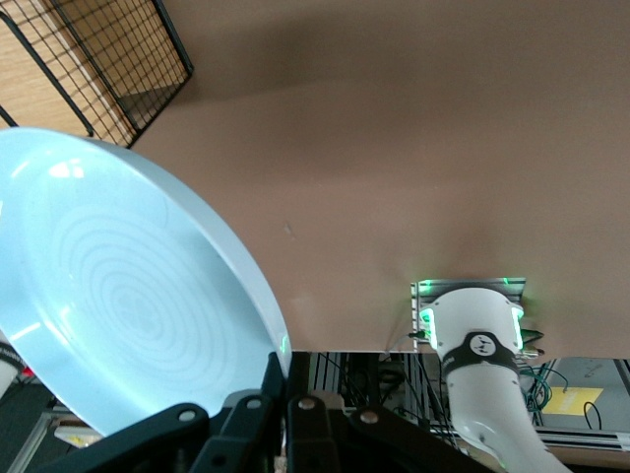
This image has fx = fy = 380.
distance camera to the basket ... 36 centimetres
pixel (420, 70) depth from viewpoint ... 43 centimetres
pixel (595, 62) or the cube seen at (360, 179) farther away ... Not visible
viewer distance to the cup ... Not in the image
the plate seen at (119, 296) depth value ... 19 centimetres
